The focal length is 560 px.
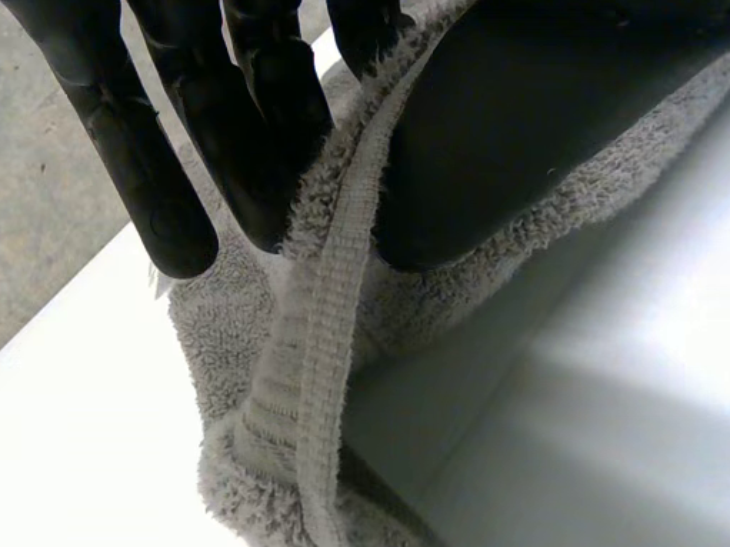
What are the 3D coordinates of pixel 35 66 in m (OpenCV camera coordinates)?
(-0.328, -0.207, 0.536)

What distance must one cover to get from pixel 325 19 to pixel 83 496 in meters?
0.619

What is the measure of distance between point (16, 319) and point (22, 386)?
0.143 metres

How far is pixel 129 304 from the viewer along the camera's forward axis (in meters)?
0.447

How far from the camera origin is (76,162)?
22.52 inches

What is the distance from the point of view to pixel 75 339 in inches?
18.28

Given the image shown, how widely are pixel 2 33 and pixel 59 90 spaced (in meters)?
0.068

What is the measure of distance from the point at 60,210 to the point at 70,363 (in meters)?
0.220

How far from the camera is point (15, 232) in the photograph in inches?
21.73

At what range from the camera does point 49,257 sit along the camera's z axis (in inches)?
22.62

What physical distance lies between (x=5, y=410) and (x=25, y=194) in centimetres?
23.0

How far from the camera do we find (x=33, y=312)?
22.58 inches

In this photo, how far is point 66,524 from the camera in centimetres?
25.2

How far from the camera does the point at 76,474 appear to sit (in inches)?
10.93

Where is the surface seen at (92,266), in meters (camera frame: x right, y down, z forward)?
(-0.287, -0.008, 0.577)

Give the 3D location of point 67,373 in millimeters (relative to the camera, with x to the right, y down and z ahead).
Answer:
(-223, 75, 413)

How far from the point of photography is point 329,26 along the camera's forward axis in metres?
0.704
